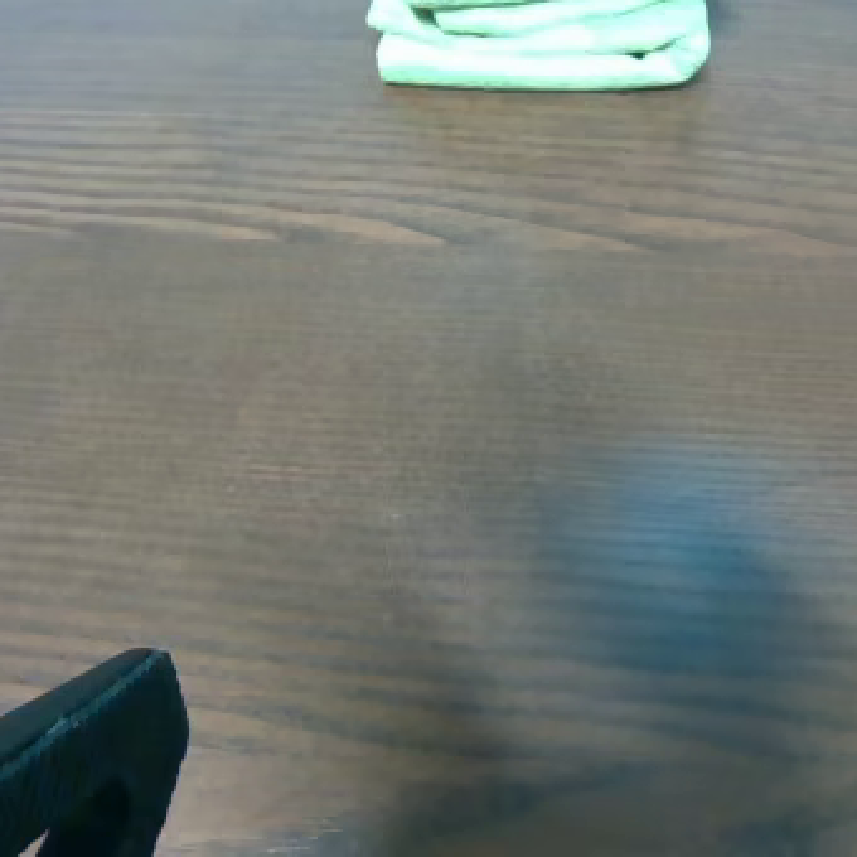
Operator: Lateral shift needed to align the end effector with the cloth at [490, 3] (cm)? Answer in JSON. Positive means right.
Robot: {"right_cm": -2.6}
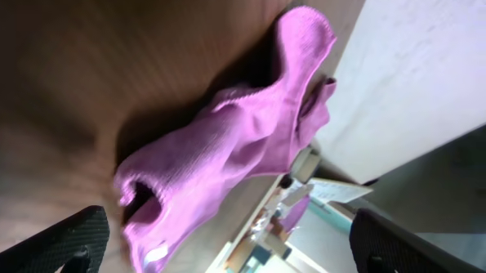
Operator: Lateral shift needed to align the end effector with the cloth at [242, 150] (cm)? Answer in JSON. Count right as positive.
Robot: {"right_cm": 1.8}
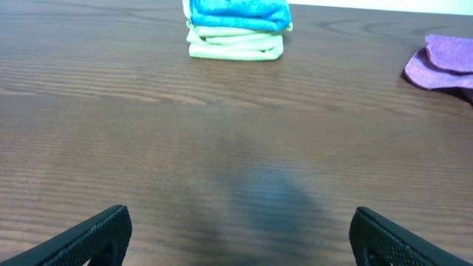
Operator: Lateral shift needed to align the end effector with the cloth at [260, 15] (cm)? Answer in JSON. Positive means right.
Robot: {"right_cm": 3.2}
